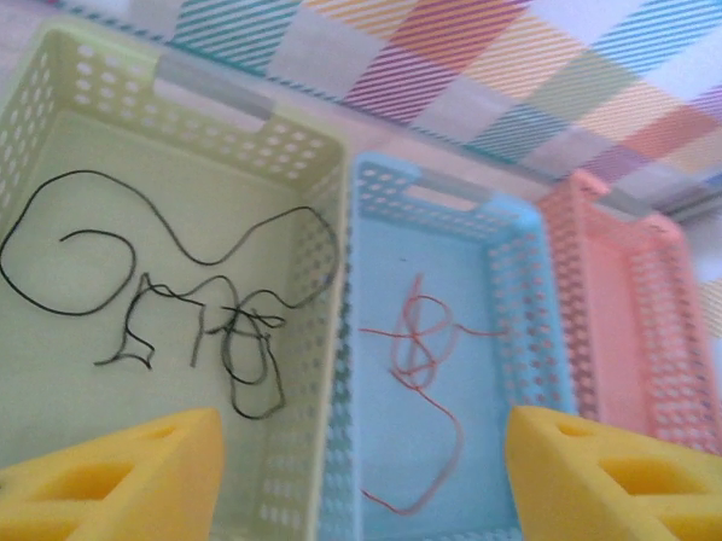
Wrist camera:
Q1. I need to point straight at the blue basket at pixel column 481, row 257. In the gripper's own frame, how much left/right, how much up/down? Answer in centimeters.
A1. right by 12.8 cm / down by 15.3 cm

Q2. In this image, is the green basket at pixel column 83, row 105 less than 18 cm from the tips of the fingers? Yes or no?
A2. no

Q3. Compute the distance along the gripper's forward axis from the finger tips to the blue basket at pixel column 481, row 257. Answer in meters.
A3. 0.381 m

